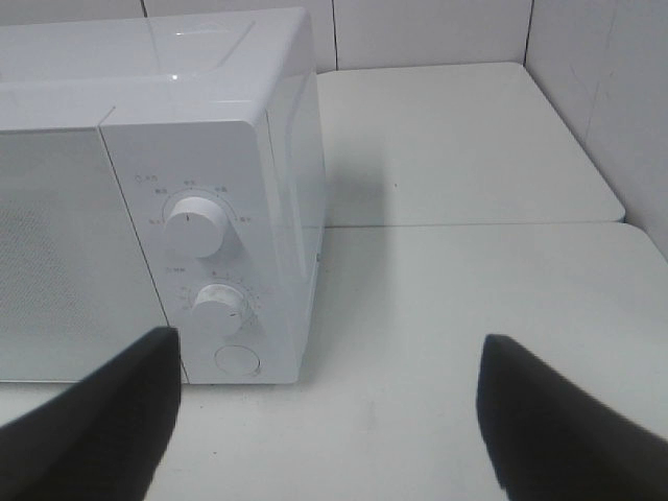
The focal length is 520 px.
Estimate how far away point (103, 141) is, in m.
0.305
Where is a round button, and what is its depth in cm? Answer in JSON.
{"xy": [195, 224], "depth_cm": 31.8}
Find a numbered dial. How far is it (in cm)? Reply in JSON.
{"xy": [221, 310], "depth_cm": 35.8}
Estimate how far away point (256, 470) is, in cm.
38.6
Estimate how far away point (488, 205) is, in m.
0.635
